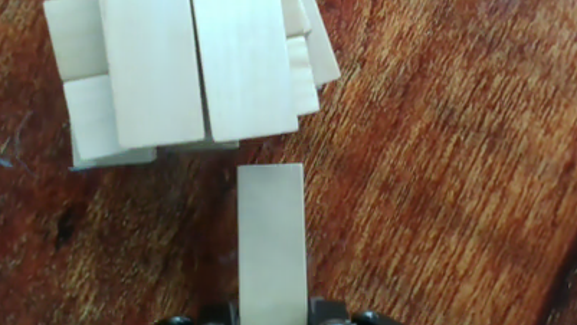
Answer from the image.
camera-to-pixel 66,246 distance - 28.6cm
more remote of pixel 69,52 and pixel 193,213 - Pixel 193,213
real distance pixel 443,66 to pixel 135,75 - 15.7cm
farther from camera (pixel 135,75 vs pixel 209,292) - Pixel 209,292
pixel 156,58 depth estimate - 18.4cm
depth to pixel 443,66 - 29.1cm
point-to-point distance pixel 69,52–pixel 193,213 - 11.3cm
